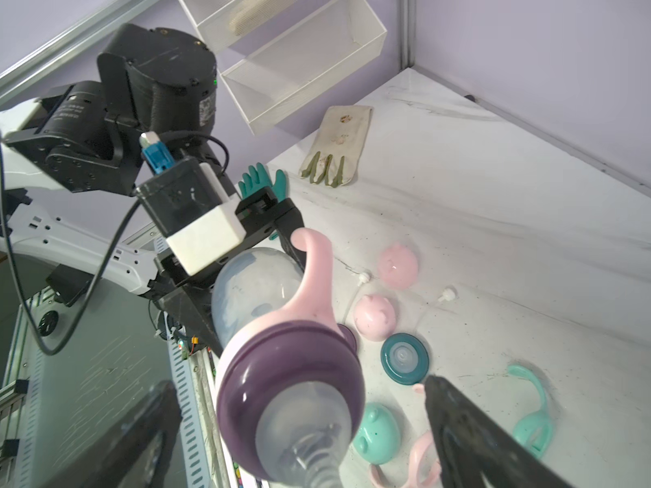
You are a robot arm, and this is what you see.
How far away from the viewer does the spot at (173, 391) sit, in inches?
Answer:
3.6in
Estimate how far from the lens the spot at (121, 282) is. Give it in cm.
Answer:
41.6cm
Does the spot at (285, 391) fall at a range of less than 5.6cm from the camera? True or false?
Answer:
False
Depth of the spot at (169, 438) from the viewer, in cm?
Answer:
8.7cm
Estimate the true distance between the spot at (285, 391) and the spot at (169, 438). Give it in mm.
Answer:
41mm
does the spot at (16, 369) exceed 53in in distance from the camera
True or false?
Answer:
False
